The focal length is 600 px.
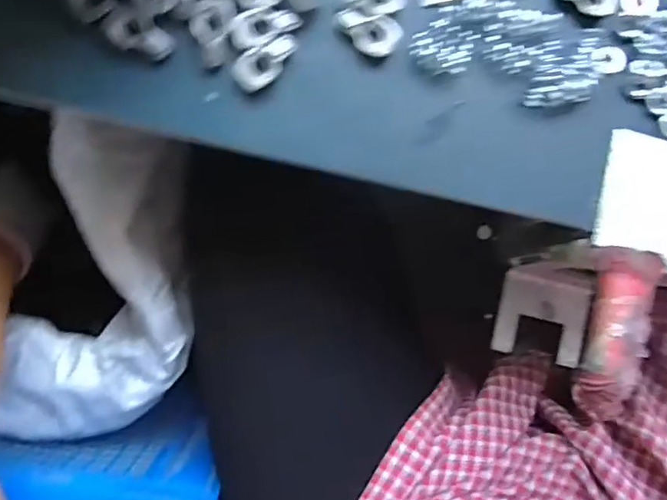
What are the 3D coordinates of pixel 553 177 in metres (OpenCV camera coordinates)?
(0.112, -0.037, 0.296)

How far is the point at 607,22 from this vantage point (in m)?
0.291

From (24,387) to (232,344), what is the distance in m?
0.147

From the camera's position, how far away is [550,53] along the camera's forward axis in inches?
11.15

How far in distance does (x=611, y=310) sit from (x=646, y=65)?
12.7 cm

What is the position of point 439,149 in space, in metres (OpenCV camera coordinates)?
(0.054, -0.050, 0.295)

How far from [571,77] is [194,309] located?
0.987ft

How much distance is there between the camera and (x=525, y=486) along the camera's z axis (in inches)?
16.00

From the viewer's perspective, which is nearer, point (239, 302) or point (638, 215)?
point (638, 215)

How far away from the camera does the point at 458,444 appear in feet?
1.355

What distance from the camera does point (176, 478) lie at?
1.481ft

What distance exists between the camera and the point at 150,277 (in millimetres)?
435

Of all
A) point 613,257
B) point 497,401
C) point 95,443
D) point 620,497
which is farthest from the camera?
point 95,443

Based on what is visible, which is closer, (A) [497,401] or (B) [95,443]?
(A) [497,401]

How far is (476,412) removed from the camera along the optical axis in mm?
427

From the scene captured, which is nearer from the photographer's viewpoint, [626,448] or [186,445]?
[626,448]

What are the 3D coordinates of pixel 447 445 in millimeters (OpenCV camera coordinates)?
(79, 134, 412)

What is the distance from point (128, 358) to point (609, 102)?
0.352 metres

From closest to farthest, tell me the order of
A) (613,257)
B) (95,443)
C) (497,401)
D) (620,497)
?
(613,257) → (620,497) → (497,401) → (95,443)

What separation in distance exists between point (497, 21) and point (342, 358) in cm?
28.1

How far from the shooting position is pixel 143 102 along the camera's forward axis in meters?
0.287

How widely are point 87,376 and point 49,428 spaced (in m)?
0.054

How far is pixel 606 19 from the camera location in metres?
0.291
